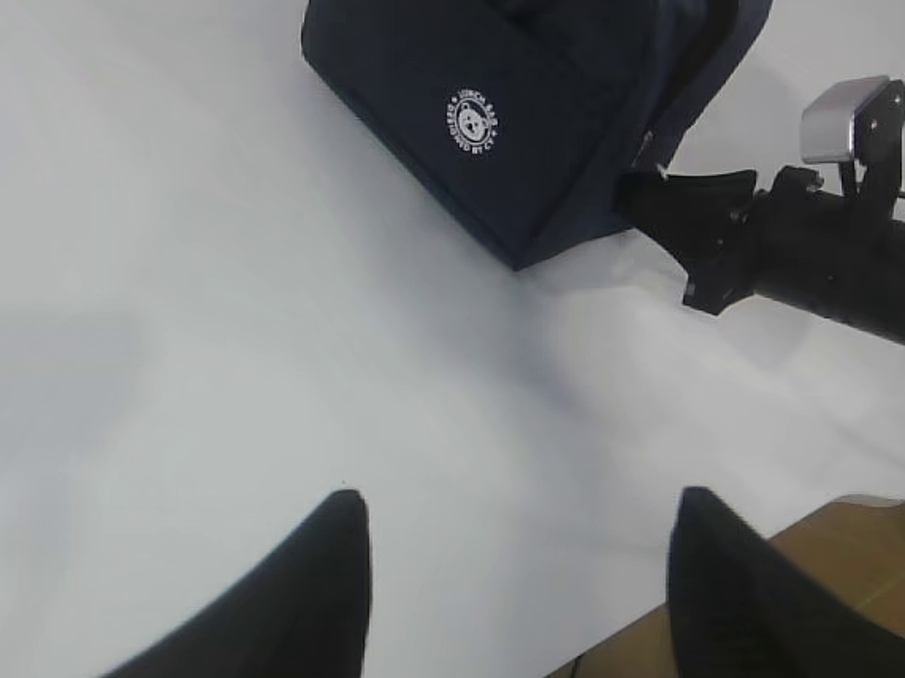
[request] Which way is the lunch bag at (x=474, y=79) from the gripper, left or right?
[reply] Compared with the jaws, the lunch bag at (x=474, y=79) is off to the left.
[request] From where this photo was taken, how far away is the lunch bag at (x=474, y=79) in centimeters?
[reply] The estimated depth of the lunch bag at (x=474, y=79) from the camera is 39.5 cm.
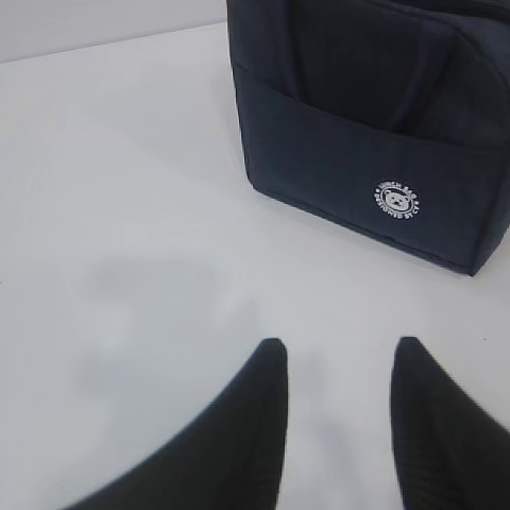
[request] Which way is the bag at (x=392, y=106) from the gripper, left or right?
[reply] Compared with the jaws, the bag at (x=392, y=106) is off to the right.
[request] From where this photo was taken, how far away is the bag at (x=392, y=106) in centimeters?
[reply] The estimated depth of the bag at (x=392, y=106) from the camera is 32.4 cm.
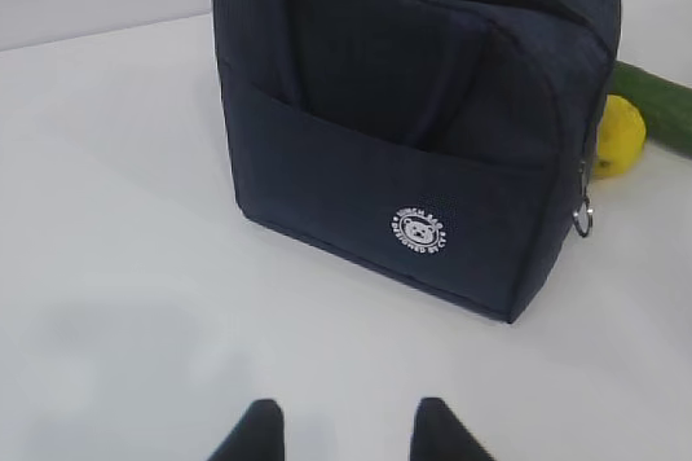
[request] Which way is the lunch bag at (x=411, y=131) from the gripper, left or right?
[reply] Compared with the jaws, the lunch bag at (x=411, y=131) is off to the right.
[request] From where this photo was taken, how far away is the lunch bag at (x=411, y=131) in centimeters?
[reply] The estimated depth of the lunch bag at (x=411, y=131) from the camera is 33.1 cm.
